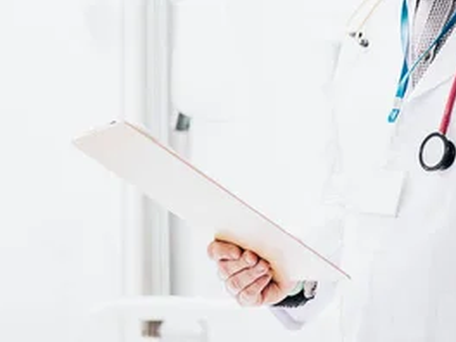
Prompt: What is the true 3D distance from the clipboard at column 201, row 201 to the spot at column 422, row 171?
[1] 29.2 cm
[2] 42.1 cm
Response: [1] 29.2 cm

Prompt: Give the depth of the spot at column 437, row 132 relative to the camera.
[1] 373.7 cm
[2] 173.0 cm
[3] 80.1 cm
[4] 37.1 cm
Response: [2] 173.0 cm

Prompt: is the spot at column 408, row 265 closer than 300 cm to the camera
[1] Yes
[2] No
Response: [1] Yes

